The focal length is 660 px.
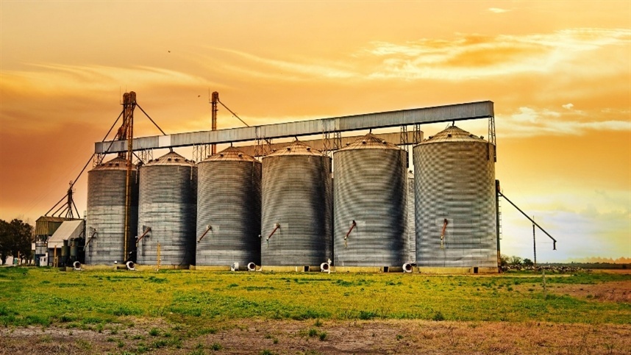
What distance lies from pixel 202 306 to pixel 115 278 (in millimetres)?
33118

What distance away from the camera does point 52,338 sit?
27.0 meters

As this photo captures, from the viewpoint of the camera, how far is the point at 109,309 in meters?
36.0

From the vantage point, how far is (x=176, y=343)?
2562 centimetres

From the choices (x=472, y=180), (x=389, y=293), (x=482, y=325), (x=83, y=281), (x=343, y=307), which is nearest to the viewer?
(x=482, y=325)

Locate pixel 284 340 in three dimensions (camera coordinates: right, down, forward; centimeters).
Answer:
(-123, 660, 2653)

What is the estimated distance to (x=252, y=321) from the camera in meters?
32.2

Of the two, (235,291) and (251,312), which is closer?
(251,312)

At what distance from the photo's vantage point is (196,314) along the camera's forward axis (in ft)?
114

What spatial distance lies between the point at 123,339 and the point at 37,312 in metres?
11.1

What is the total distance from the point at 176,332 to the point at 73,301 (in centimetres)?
1524

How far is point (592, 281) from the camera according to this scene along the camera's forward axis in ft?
225

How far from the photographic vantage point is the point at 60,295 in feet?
152

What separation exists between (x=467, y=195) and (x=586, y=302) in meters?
37.9

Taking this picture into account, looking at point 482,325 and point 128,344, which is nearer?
point 128,344

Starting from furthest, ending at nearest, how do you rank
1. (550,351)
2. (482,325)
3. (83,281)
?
1. (83,281)
2. (482,325)
3. (550,351)

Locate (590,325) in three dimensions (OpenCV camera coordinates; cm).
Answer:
(1288, 697, 3077)

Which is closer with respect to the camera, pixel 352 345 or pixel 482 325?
pixel 352 345

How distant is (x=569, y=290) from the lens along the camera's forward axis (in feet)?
174

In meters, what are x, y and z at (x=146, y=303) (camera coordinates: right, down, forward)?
(-10.26, 7.69, 39.88)

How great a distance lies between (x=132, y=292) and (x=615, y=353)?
34610mm

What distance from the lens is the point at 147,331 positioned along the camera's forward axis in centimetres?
2895

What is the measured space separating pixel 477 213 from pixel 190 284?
3732cm
